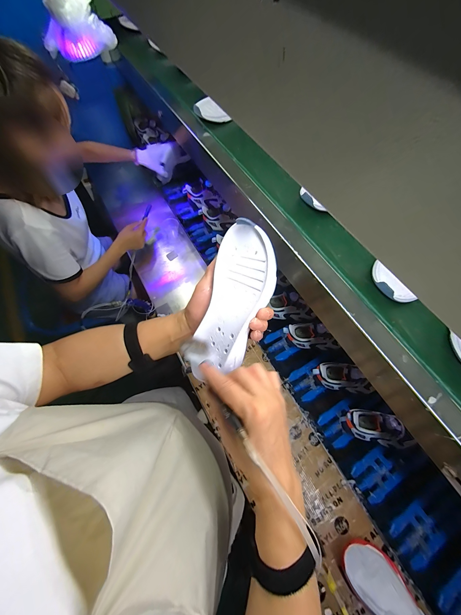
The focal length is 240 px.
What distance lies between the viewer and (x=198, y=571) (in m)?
0.23

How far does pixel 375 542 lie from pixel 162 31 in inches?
58.89

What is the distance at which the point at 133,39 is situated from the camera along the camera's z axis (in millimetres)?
799

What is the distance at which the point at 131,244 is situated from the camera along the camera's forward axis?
2.623ft

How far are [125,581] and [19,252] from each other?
0.72 meters

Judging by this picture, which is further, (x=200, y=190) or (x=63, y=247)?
(x=200, y=190)

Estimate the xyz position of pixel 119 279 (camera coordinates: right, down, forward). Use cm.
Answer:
(-46.8, -12.0, 99.5)

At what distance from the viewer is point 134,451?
0.23 m

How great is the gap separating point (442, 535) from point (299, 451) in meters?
0.39

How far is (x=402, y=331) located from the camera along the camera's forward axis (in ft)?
1.21

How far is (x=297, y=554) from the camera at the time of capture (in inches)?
9.25

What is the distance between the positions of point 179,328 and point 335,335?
28.6cm

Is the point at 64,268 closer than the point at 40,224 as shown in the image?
No

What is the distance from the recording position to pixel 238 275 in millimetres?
333

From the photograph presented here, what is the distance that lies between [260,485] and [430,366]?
0.977ft

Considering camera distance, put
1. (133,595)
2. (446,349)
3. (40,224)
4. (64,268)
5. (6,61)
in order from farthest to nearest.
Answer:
(64,268), (40,224), (6,61), (446,349), (133,595)

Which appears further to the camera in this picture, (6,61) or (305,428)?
(305,428)

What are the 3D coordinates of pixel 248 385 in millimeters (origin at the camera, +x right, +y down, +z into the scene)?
(21, 90, 274)

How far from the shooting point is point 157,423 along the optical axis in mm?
319

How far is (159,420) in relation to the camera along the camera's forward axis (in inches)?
13.01

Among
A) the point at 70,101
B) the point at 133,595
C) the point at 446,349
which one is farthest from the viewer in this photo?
the point at 70,101

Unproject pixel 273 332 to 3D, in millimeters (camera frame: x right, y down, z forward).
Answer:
(146, 85, 804)

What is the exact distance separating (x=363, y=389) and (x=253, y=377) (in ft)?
1.91
